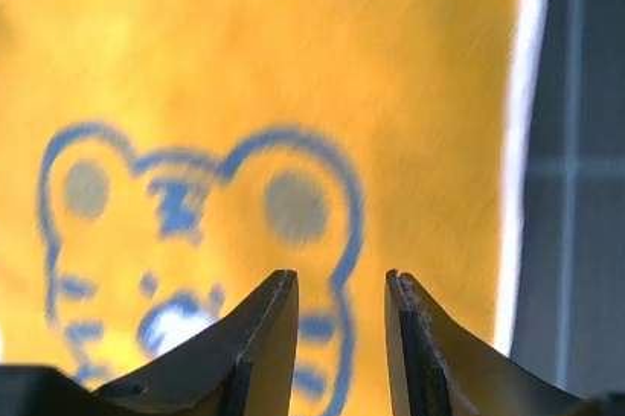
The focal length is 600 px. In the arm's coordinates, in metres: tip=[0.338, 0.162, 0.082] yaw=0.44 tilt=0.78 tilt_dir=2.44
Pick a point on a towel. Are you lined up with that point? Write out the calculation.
Towel: at (169, 128)
Where the gripper would land, going straight down: (411, 239)
Error right in the picture ≈ -0.094 m
Error up in the picture ≈ 0.038 m
Picture right, in the arm's axes = (cos(yaw), sin(yaw)) = (cos(0.44), sin(0.44)) = (0.905, 0.426)
Picture up, in the arm's axes = (-sin(yaw), cos(yaw)) = (-0.426, 0.905)
Move = error right × picture right + error up × picture up = -0.094 × (0.905, 0.426) + 0.038 × (-0.426, 0.905) = (-0.101, -0.006) m
Target = tip + move = (0.338, 0.162) + (-0.101, -0.006) = (0.237, 0.156) m
Distance to move = √((-0.101)² + (-0.006)²) = 0.101 m
Lined up (within 0.02 m)? 0.101 ≥ 0.02, so no
